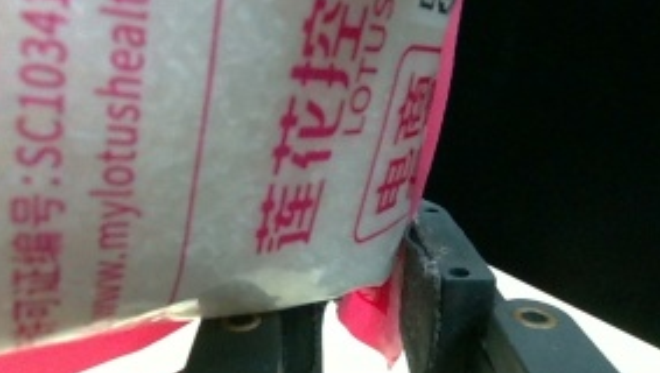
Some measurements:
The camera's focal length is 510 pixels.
What's the camera depth reading for the bag @ [110, 99]? Report lengths in inches. 2.0
the depth at the spot at pixel [406, 64]? Report lengths in inches. 2.7
How far does the camera sit from the spot at pixel [327, 3]? Report lengths in inches. 2.2
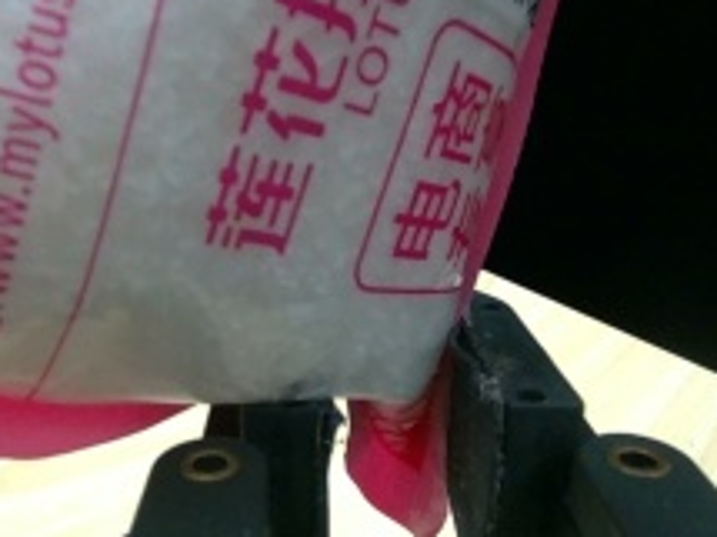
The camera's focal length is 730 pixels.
What's the camera depth reading for the spot at pixel [325, 385]? Report lengths in inches. 3.0
the depth at the spot at pixel [208, 278]? Report lengths in inches. 2.5
How far does the camera sit from the bag @ [28, 148]? Report lengths in inches. 2.1
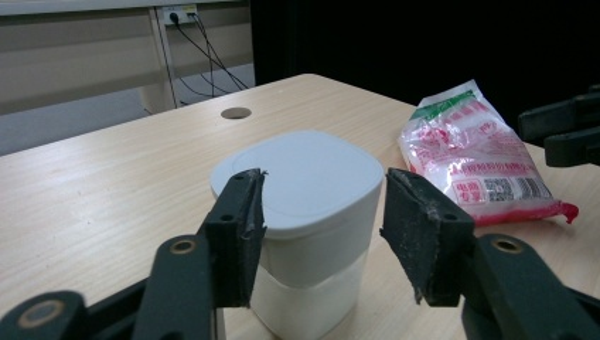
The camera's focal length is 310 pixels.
What's the camera depth reading for the white jar @ [297, 213]? Report lengths in inches. 5.4
the depth at the spot at pixel [261, 237]? Report lengths in inches. 3.9
How far does the camera sit from the spot at pixel [381, 218]? Report lengths in inches. 11.7
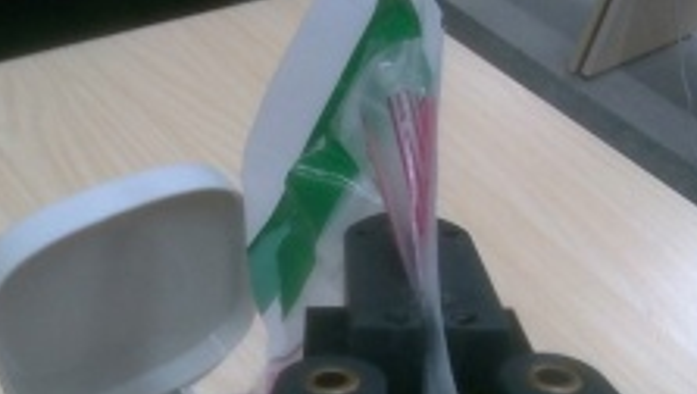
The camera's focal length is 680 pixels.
What's the camera depth reading for the lid @ [104, 295]? Report lengths in inches. 6.5
the depth at the spot at pixel [532, 376]? Report lengths in inches. 2.8
How far does the camera sit from the spot at pixel [664, 148]? Report lengths in inches. 70.5
